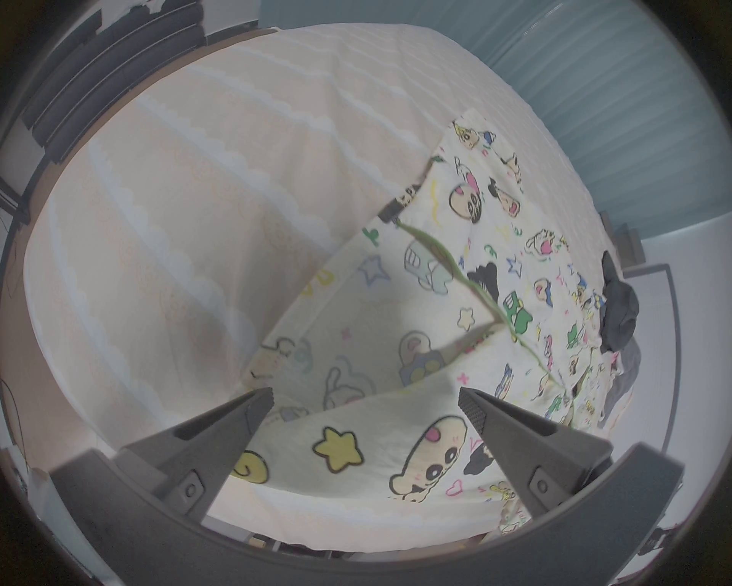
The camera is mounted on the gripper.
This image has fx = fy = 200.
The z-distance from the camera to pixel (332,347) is 11.5 centimetres.
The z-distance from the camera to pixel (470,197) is 14.7 centimetres.
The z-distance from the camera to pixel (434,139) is 18.1 centimetres.
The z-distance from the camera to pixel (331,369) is 11.3 centimetres.
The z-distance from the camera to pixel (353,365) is 11.8 centimetres.
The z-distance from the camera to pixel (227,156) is 11.0 centimetres.
